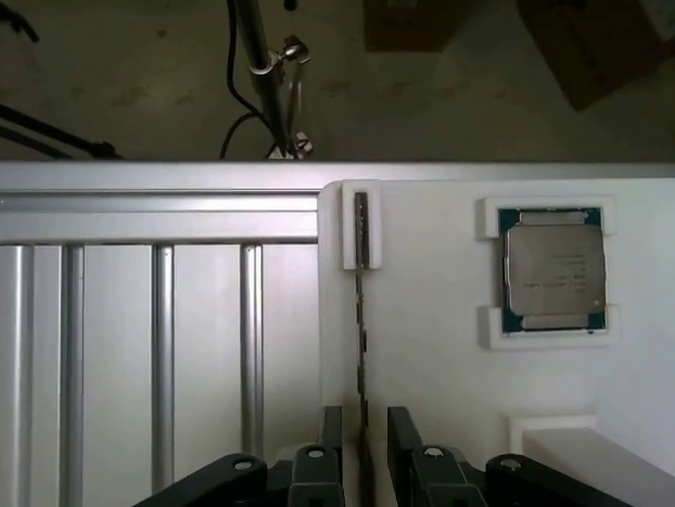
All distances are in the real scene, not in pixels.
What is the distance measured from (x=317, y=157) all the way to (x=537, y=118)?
1.896ft

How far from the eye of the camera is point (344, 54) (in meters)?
1.09

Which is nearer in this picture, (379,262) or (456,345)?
(379,262)

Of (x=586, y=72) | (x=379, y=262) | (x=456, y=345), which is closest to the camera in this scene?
(x=379, y=262)

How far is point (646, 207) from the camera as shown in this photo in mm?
197

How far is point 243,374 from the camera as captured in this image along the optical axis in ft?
0.63

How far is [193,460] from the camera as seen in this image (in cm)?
18.8

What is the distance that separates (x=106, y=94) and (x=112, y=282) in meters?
1.05

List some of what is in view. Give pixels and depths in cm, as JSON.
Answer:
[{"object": "ram", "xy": [363, 320], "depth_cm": 18.6}, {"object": "ribbed metal worktop", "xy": [118, 353], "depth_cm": 18.9}, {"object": "silver lid", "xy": [553, 265], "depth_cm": 17.9}, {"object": "white holder", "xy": [494, 329], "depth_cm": 18.0}]

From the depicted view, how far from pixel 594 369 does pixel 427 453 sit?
0.13m

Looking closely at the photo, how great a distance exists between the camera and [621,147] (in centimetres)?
110.7

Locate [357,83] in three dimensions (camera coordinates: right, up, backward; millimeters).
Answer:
(51, 430, -1083)

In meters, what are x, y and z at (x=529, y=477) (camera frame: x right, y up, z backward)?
(0.039, -0.046, -0.086)

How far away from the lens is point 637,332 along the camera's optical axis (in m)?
0.19

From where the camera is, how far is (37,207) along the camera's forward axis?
0.623ft

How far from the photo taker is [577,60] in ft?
3.37

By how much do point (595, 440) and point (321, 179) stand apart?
0.16m

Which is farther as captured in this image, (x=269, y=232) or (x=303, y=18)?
(x=303, y=18)
